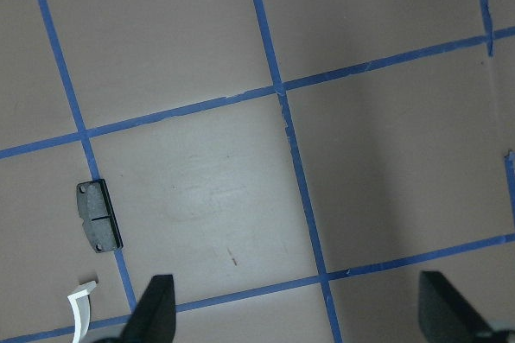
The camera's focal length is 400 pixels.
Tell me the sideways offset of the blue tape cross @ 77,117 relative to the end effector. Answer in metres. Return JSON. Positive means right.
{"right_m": -0.235}

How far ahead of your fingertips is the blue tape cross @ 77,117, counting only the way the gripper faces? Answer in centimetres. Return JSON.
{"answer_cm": 31.9}

